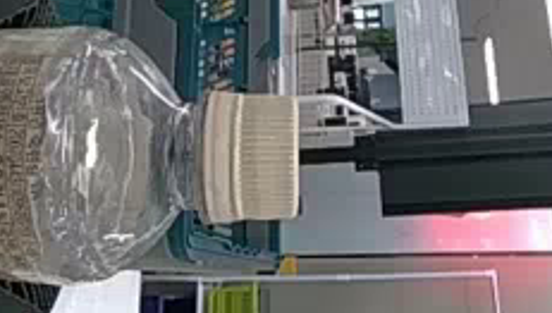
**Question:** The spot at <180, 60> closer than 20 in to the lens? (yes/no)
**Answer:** Yes

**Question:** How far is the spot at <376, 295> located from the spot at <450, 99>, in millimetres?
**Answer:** 977 mm

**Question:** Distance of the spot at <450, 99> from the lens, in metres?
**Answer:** 1.620 m

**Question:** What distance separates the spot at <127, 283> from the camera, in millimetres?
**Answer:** 751 mm

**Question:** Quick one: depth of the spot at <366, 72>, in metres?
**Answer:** 9.294 m

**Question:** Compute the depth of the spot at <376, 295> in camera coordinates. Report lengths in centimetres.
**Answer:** 221.7 cm

